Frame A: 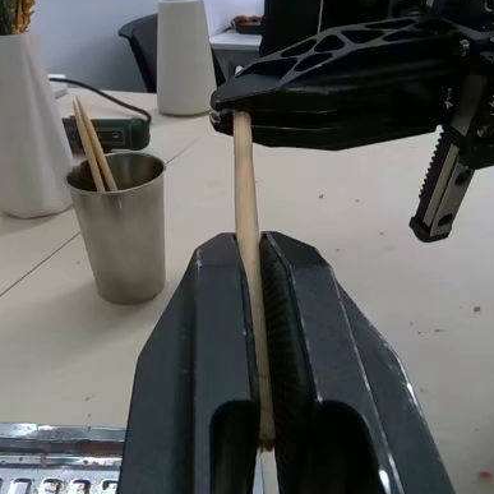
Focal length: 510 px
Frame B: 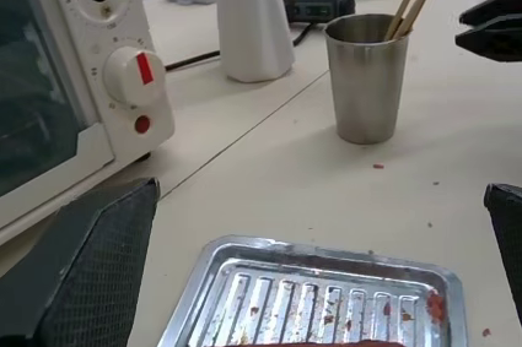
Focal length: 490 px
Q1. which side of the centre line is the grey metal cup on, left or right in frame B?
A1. right

